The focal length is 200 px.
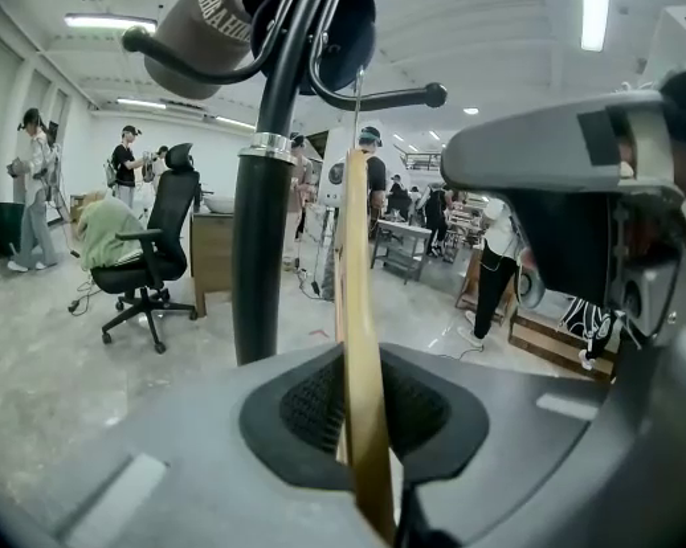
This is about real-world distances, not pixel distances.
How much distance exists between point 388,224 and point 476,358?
7.161 feet

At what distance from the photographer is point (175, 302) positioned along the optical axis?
49.94 inches

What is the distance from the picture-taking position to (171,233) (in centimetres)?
100.0

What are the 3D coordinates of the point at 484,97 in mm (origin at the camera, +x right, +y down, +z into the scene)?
(2040, -2516, 1811)

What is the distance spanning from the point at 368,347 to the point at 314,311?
1.75 metres

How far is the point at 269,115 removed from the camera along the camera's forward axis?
13.6 cm

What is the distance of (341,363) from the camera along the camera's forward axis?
93mm

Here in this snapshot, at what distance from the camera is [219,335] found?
1268 mm

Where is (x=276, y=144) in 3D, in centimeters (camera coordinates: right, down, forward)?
(-5.9, -10.9, 14.7)

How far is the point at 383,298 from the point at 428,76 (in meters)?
3.09

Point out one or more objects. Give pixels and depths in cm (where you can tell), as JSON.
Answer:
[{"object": "hanger", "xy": [359, 348]}, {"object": "pole", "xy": [261, 256], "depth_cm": 17.6}]

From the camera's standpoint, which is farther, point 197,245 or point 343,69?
point 197,245

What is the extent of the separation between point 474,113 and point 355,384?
13.480 ft

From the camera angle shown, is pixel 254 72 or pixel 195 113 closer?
pixel 254 72

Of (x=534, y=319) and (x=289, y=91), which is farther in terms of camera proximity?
(x=534, y=319)

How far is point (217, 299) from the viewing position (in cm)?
159.6

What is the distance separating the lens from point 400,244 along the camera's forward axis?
3081 millimetres

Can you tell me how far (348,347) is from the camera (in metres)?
0.09
